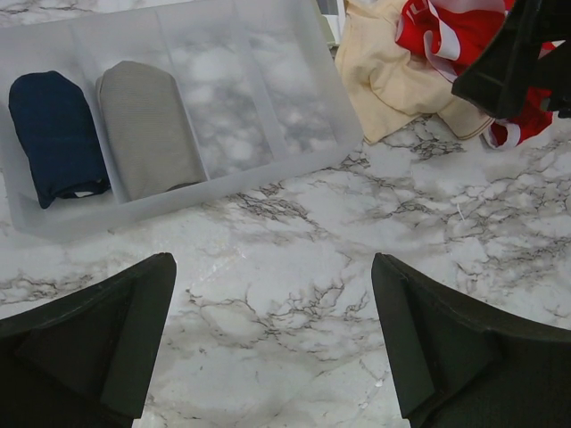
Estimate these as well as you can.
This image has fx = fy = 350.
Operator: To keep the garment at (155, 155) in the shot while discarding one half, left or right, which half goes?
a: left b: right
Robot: b: right
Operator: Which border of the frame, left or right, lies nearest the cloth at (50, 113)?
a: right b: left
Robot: b: left
